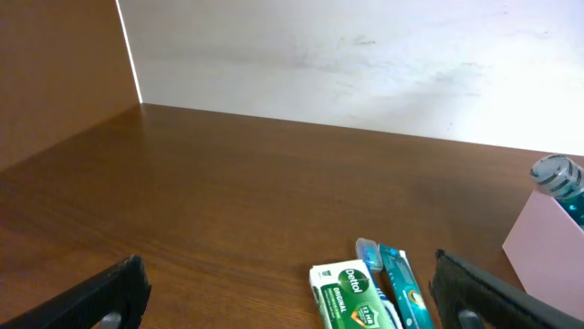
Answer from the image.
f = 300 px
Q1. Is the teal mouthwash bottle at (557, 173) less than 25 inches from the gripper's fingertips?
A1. yes

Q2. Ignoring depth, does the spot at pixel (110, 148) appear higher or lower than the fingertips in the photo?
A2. higher

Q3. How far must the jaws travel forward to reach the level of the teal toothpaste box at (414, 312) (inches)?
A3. 3.9 inches

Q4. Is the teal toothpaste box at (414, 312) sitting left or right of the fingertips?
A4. right

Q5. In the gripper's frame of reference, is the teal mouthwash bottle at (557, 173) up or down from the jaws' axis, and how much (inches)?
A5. down: 1.9 inches

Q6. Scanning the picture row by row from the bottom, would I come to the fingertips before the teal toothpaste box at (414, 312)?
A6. no

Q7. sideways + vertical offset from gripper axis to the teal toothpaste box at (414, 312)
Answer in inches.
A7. right: 4.1 inches; down: 5.8 inches

